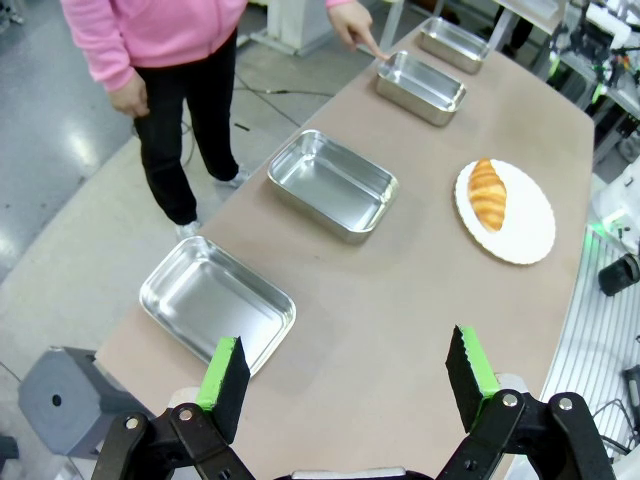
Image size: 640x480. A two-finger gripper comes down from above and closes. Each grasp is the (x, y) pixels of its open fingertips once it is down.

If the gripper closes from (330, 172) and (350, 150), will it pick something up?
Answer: Yes

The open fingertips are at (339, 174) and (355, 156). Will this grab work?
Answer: Yes

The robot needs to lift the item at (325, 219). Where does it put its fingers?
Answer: [[371, 203], [390, 220]]

